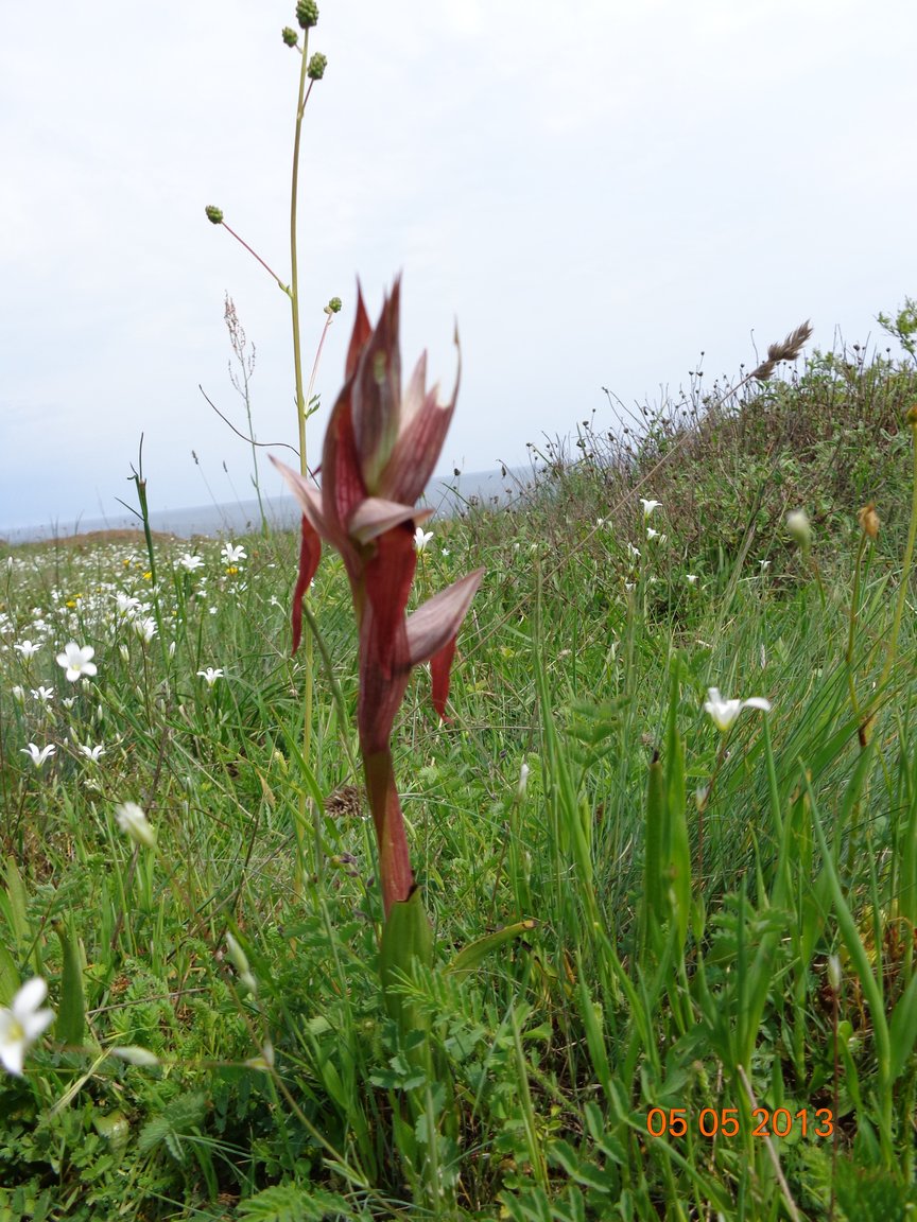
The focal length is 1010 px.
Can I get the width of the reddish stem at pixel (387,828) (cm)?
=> 0.8 centimetres or so.
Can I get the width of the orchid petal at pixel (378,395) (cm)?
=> 1.2 centimetres or so.
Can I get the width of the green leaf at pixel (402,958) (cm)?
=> 1.4 centimetres or so.
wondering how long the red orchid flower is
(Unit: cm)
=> Roughly 15.7 centimetres at its longest.
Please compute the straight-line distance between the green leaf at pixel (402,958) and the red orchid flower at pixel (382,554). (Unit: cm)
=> About 11.1 centimetres.
